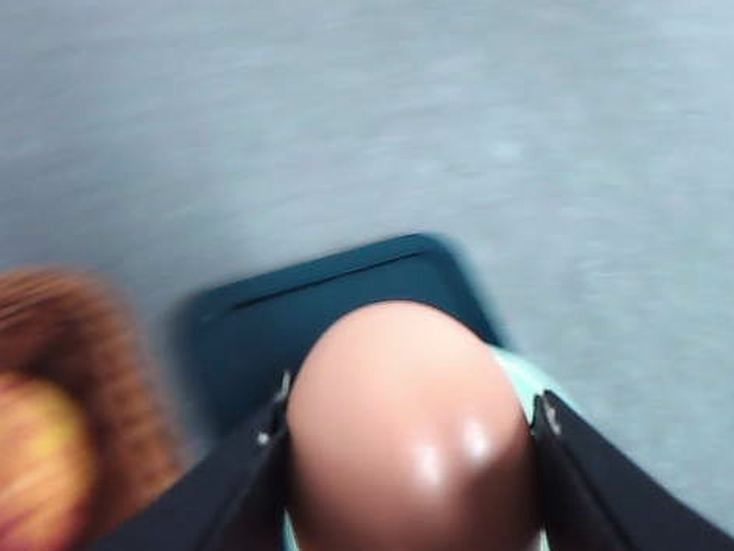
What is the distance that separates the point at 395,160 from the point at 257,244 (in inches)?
4.42

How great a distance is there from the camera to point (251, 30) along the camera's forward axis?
47.8 centimetres

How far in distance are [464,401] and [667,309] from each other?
39.0cm

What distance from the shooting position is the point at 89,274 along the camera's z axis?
366mm

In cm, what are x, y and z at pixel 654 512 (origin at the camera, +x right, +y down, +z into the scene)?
(3.5, 2.9, 8.6)

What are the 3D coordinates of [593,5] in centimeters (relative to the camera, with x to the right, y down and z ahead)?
(19.7, -23.4, 59.8)

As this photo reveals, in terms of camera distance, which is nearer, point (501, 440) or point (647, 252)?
point (501, 440)

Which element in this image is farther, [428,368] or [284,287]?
[284,287]

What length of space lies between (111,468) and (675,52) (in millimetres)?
550

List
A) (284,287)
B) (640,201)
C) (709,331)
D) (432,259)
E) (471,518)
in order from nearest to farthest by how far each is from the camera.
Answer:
(471,518), (284,287), (432,259), (709,331), (640,201)

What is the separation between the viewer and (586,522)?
0.092 metres

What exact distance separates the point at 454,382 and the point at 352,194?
1.084 feet

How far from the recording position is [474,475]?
0.344 feet

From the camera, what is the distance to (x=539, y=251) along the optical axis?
450mm

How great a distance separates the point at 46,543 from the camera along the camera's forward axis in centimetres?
25.5

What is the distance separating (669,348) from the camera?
0.439 meters

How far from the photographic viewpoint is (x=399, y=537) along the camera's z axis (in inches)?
4.06

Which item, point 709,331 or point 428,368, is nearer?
point 428,368

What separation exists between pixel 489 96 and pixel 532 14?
11.4 centimetres

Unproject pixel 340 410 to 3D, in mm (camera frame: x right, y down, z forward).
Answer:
(-4, 21, 110)

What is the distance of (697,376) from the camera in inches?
17.07

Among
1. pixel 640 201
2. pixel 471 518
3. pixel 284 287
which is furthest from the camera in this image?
pixel 640 201

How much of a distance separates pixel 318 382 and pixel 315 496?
0.017 meters
